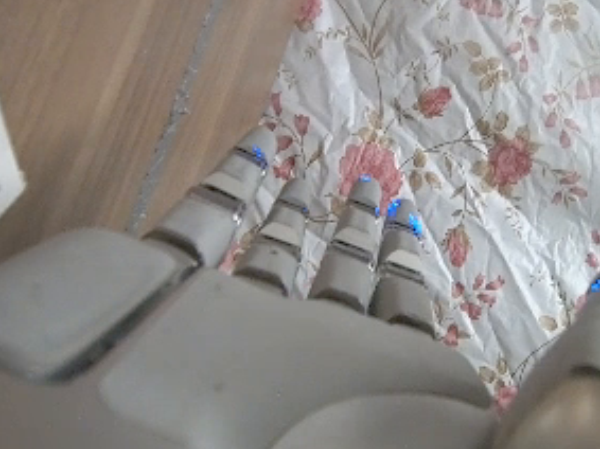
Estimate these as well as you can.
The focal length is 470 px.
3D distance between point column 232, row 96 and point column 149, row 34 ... 6.7 inches
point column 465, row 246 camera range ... 21.4 inches
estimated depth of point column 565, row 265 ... 21.3 inches
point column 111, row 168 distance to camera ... 9.5 inches
